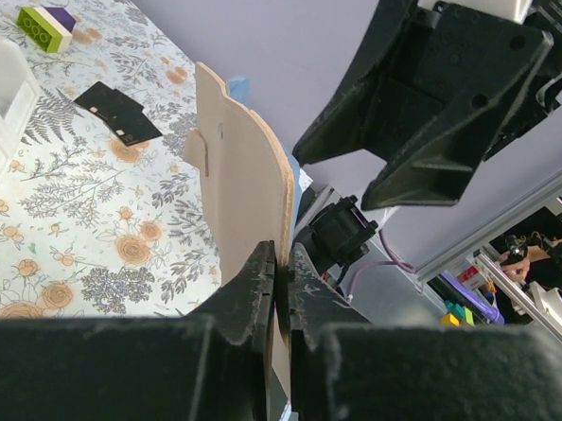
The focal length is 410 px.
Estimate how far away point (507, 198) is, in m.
0.814
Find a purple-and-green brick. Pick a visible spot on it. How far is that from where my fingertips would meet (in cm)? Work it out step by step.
Where the fingertips would meet: pixel (279, 249), depth: about 14.9 cm
Purple-and-green brick: pixel (45, 26), depth: about 60.3 cm
Ahead = object depth - fingertip depth = 60.3 - 14.9 = 45.4 cm
Right of the fingertips: about -35.8 cm
Down from the fingertips: about -27.7 cm
Distance = sqrt(ahead^2 + right^2 + down^2) = sqrt(45.4^2 + (-35.8)^2 + (-27.7)^2) = 64.1 cm
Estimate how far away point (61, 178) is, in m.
0.486
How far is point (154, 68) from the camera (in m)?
0.784
